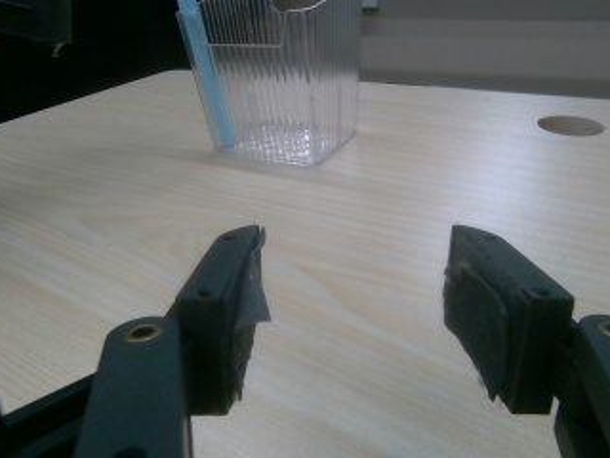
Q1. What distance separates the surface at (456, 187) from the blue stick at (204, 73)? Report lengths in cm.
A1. 19.5 cm.

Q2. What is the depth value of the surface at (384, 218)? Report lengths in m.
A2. 0.242 m.

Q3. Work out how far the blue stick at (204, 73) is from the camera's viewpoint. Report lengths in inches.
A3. 11.9 in.

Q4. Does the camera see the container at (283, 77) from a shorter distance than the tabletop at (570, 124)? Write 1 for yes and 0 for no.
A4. 1

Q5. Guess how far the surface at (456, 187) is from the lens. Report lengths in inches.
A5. 10.3 in.

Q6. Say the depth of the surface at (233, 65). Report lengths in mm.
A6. 285 mm.

